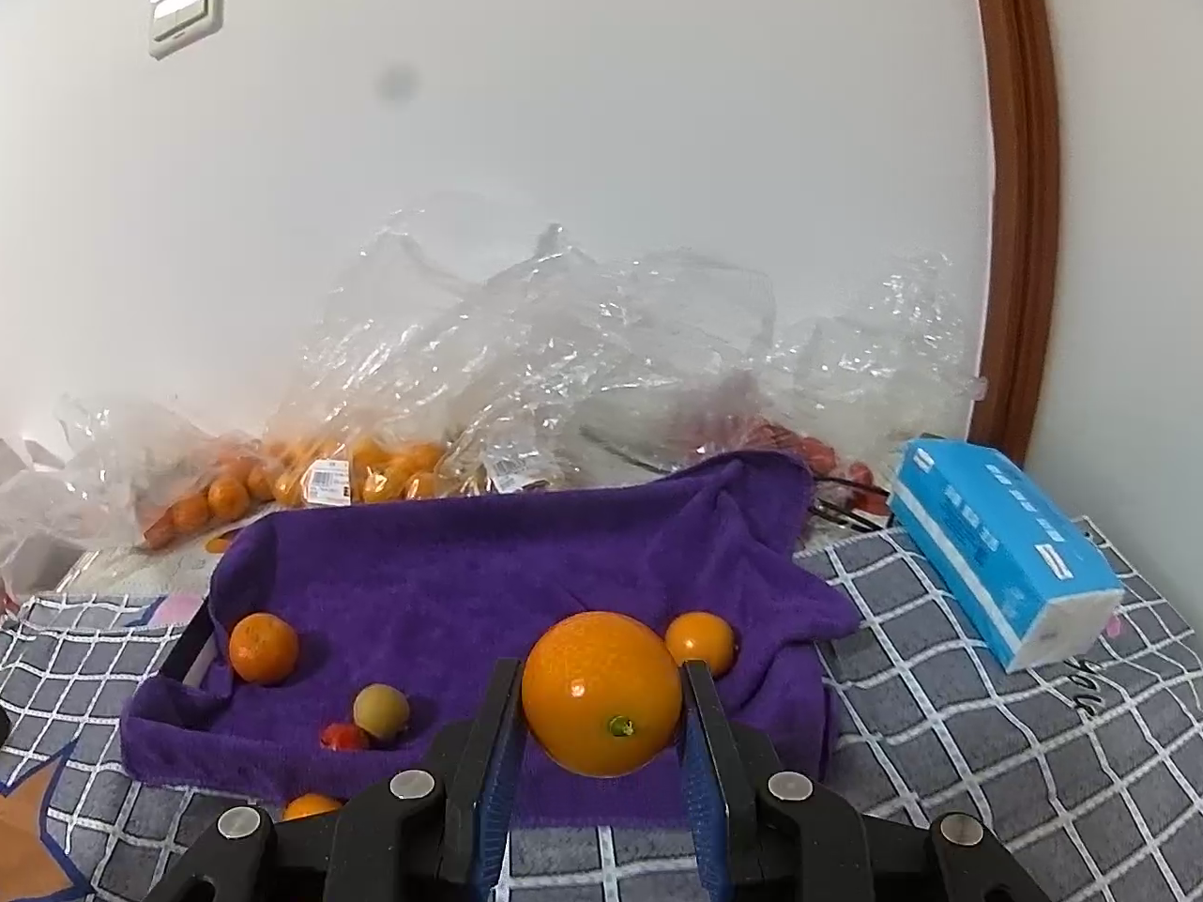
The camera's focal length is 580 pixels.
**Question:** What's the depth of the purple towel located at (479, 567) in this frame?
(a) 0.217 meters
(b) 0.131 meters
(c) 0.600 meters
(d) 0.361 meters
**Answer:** (d)

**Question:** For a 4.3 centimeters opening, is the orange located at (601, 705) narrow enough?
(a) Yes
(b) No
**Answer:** (a)

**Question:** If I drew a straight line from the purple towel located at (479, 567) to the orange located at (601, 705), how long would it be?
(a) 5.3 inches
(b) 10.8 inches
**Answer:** (b)

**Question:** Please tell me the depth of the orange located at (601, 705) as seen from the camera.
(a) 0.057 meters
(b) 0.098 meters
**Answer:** (b)

